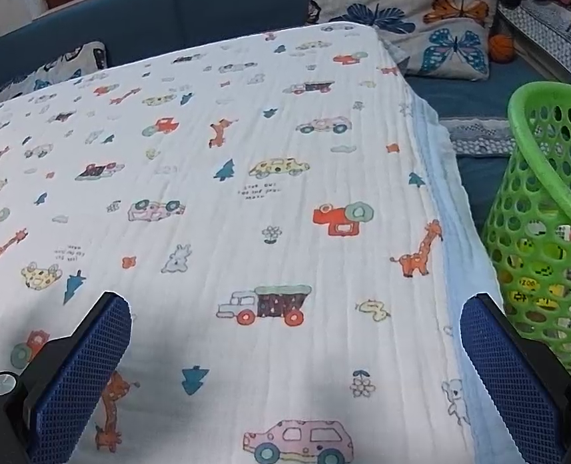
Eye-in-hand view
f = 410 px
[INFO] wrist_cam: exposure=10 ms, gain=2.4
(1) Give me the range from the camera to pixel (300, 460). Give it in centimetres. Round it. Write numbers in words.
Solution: eighteen centimetres
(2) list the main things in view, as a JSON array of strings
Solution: ["white printed blanket", "green plastic basket", "butterfly-print cushion", "blue sofa", "blue gripper fingers"]
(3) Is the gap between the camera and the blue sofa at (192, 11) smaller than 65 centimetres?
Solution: no
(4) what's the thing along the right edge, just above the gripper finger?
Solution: It's a green plastic basket with holes in its sides.
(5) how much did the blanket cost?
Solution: can't tell from a photo
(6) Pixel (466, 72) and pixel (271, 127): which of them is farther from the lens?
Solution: pixel (466, 72)
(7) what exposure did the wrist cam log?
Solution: 10 ms
